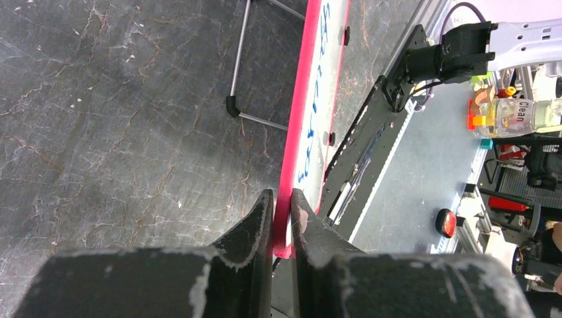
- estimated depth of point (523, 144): 3803 mm
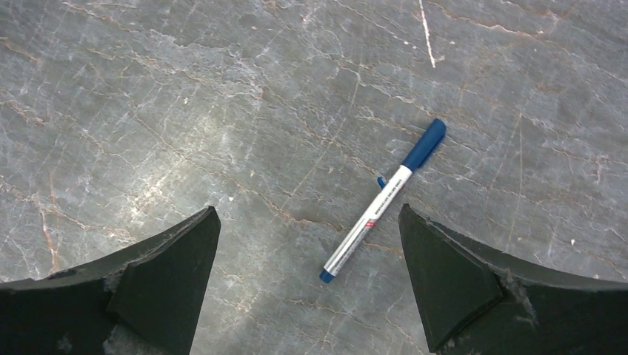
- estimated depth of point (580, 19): 242 mm
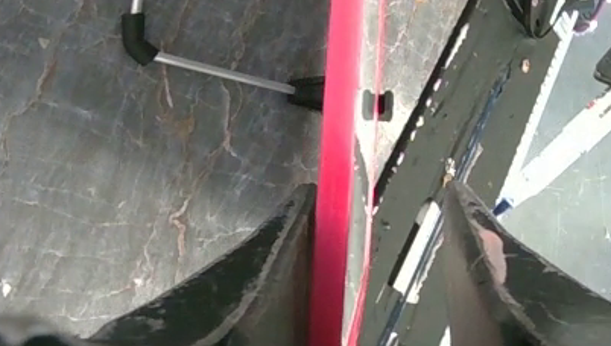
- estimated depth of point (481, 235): 110 mm
